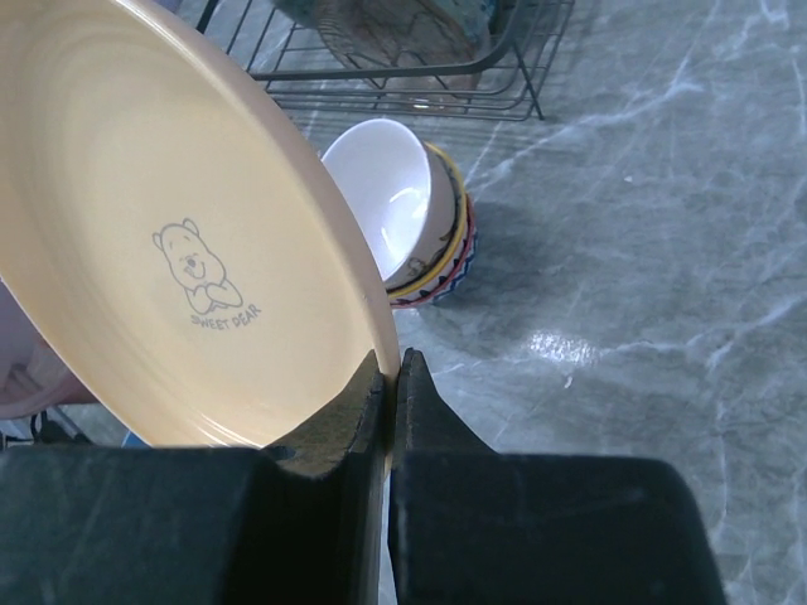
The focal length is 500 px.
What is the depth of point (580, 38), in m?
0.41
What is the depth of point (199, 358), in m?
0.21
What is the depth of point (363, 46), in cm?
45.1
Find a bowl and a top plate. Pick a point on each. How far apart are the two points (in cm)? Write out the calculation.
Bowl: pixel (394, 182), depth: about 36.6 cm
Top plate: pixel (185, 255), depth: about 17.8 cm
Difference in the image plane: about 9.8 cm
Depth difference = 36.6 - 17.8 = 18.8 cm
Distance = sqrt(difference in the image plane^2 + depth difference^2) = sqrt(9.8^2 + 18.8^2) = 21.2 cm
